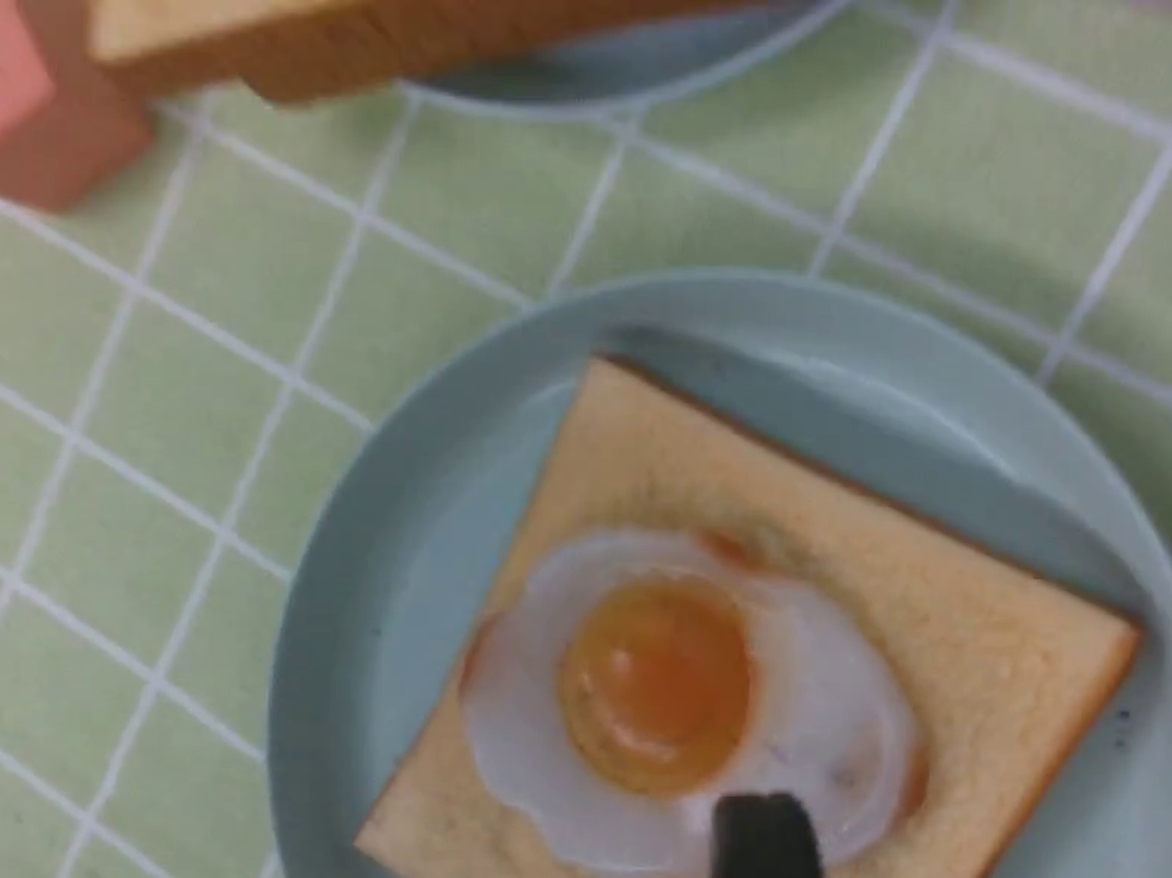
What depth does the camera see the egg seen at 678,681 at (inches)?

approx. 10.1 inches

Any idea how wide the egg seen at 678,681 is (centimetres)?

approx. 8.5 centimetres

